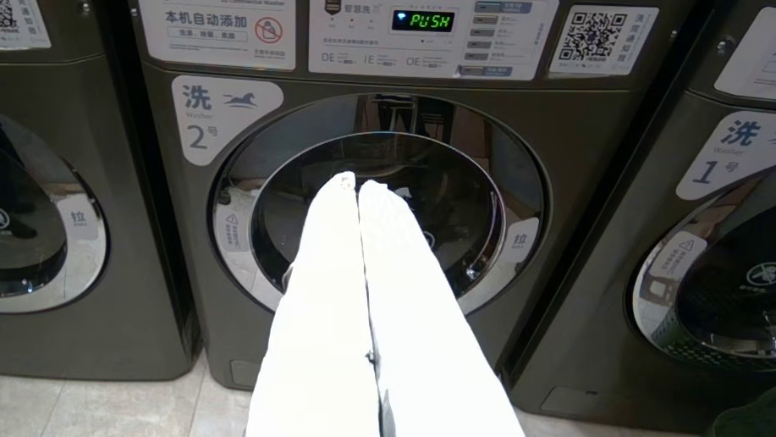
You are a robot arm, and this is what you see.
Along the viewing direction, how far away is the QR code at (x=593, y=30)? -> Close to 64.3 centimeters.
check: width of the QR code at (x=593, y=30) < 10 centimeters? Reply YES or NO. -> YES
